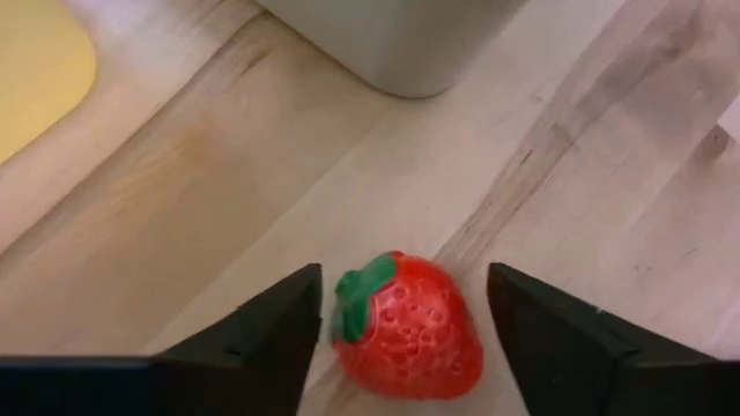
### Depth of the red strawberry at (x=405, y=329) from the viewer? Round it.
9 cm

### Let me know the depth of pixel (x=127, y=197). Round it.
11 cm

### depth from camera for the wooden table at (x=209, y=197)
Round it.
12 cm

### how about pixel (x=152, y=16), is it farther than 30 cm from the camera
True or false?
False

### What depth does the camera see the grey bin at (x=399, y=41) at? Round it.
10 cm

